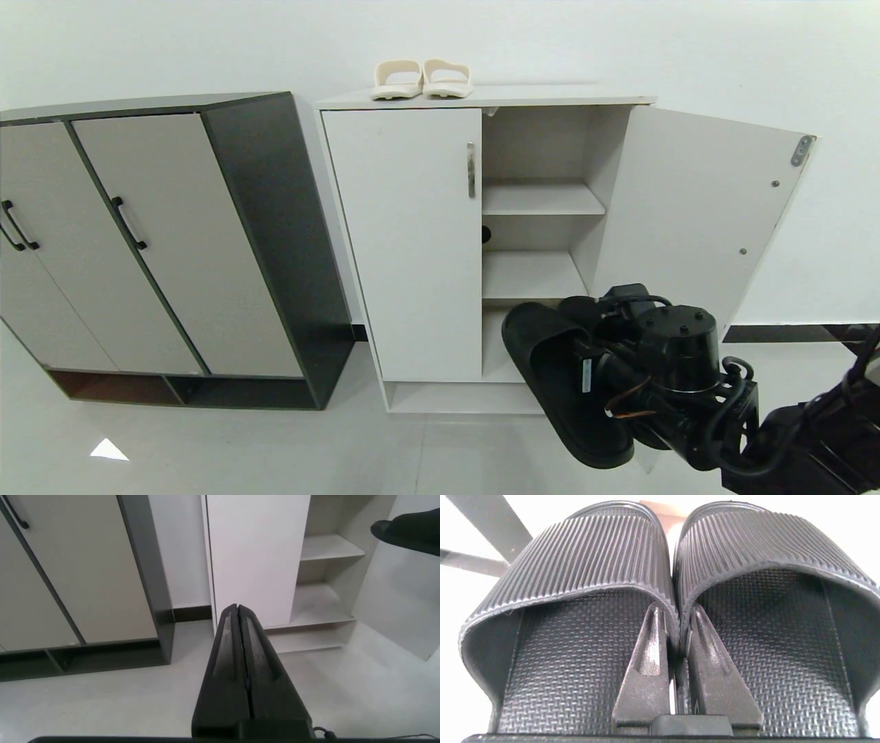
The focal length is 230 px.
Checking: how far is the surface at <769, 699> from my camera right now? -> approx. 11.0 cm
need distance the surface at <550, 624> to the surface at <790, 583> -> approx. 14.3 cm
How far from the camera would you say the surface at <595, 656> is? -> approx. 12.1 cm
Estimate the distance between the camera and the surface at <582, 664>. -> approx. 11.9 cm
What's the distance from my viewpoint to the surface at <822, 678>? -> approx. 11.4 cm
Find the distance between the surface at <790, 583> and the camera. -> approx. 13.3 cm
